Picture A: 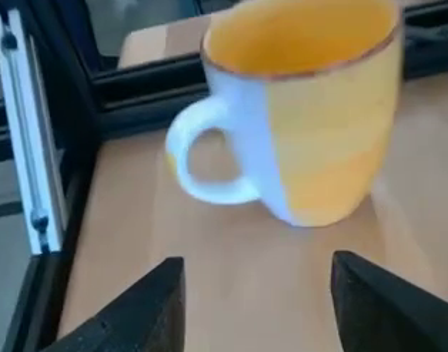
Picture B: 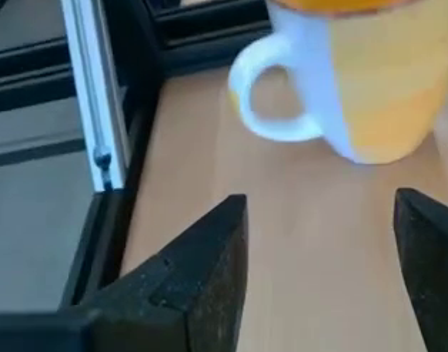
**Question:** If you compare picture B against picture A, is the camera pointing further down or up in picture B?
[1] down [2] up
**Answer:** 1

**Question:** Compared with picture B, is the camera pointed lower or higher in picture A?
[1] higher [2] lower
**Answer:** 1

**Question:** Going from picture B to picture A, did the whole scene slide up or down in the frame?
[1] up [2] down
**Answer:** 2

